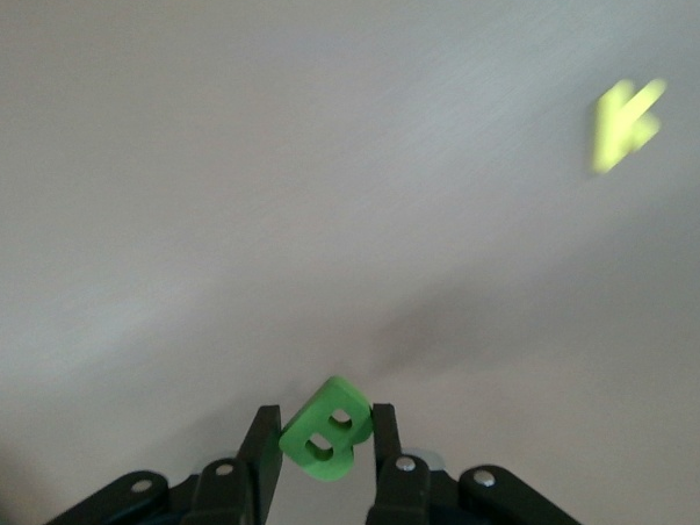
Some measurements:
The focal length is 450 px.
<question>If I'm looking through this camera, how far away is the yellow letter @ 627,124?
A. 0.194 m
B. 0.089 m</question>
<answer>A</answer>
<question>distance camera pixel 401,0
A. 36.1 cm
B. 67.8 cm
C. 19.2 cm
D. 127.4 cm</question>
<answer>C</answer>
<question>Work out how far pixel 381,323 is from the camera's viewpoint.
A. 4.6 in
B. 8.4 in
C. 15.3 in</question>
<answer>B</answer>
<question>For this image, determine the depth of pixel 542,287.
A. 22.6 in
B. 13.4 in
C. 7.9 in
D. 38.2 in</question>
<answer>C</answer>
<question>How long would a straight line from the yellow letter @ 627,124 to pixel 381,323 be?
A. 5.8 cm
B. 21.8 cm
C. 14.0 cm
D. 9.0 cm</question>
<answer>C</answer>
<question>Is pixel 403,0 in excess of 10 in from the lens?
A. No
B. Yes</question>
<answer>A</answer>
